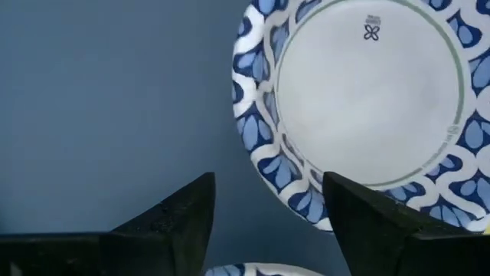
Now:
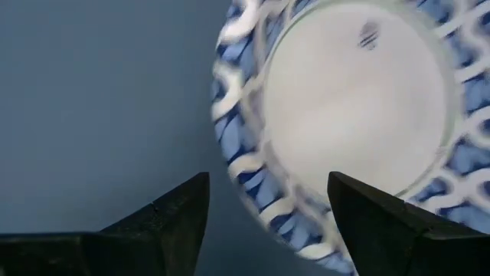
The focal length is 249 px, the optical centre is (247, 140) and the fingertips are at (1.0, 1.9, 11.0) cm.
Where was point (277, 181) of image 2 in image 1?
[292, 166]
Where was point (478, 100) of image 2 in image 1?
[486, 77]
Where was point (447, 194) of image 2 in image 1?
[460, 169]
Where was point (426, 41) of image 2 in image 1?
[432, 22]
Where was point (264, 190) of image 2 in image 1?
[281, 173]
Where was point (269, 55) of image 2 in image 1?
[279, 59]
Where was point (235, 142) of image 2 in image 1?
[254, 135]
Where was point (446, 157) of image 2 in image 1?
[458, 134]
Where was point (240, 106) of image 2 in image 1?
[256, 105]
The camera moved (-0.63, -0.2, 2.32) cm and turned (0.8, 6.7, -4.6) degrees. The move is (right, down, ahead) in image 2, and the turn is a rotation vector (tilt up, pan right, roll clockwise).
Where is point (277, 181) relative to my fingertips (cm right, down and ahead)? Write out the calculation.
Match in image 1: (292, 166)
Lens distortion: small
Without the rotation = (292, 166) rotated by (-0.8, -6.7, 4.6) degrees = (260, 171)
Shift in x = 260 - 277 = -17 px
Pixels from centre = 260 - 247 = 13 px
Depth = (focal length * move right - pixels from centre * move ahead) / shift = (249 * (-0.63) - 13 * 2.32) / (-17) = (-156.87 - 30.16) / (-17) = -187.03 / (-17) = 11.0 cm
Right of the camera = (x - centre x) * depth / focal length = (277 - 247) * 11.0 / 249 = 1.3 cm
Down from the camera = (y - centre y) * depth / focal length = (181 - 140) * 11.0 / 249 = 1.8 cm
Offset = (right, down, depth) - fingertips = (1.3, 1.8, 11.0) - (1.0, 1.9, 11.0) = (0.3, -0.1, 0.0) cm
Between the fingers? yes
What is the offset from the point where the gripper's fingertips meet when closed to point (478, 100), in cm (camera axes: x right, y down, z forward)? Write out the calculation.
Match in image 1: (486, 77)
Lens distortion: small
Without the rotation = (486, 77) rotated by (-0.8, -6.7, 4.6) degrees = (439, 103)
Shift in x = 439 - 478 = -39 px
Pixels from centre = 439 - 247 = 192 px
Depth = (focal length * move right - pixels from centre * move ahead) / shift = (249 * (-0.63) - 192 * 2.32) / (-39) = (-156.87 - 445.44) / (-39) = -602.31 / (-39) = 15.4 cm
Right of the camera: about 14.5 cm
Down from the camera: about -2.5 cm
Offset = (right, down, depth) - fingertips = (14.5, -2.5, 15.4) - (1.0, 1.9, 11.0) = (13.5, -4.4, 4.4) cm
Between the fingers? no
